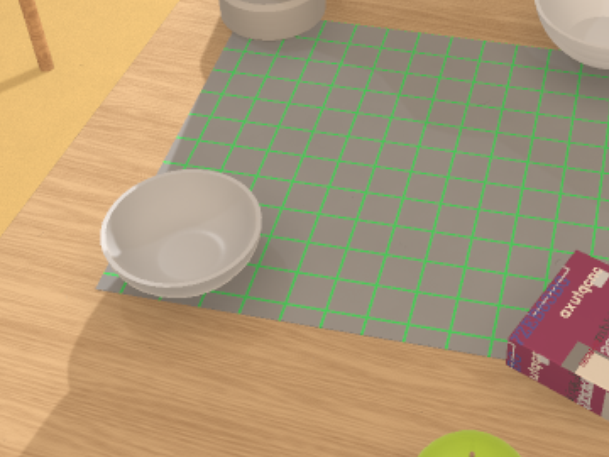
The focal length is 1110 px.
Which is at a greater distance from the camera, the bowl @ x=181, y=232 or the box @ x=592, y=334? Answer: the bowl
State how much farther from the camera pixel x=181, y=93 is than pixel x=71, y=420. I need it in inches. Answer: 7.3 in
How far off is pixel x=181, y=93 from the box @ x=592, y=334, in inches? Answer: 14.4 in
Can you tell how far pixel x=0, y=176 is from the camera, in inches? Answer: 80.6 in
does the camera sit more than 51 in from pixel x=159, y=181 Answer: no
